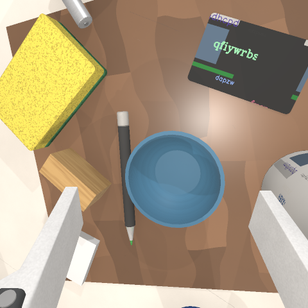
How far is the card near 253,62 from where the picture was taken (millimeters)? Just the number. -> 195
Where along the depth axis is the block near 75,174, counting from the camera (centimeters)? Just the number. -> 22
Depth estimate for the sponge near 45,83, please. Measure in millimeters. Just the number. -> 213
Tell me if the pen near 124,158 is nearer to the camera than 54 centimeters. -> yes
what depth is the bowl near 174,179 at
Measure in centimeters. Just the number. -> 23
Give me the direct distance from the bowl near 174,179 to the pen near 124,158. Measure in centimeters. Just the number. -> 5
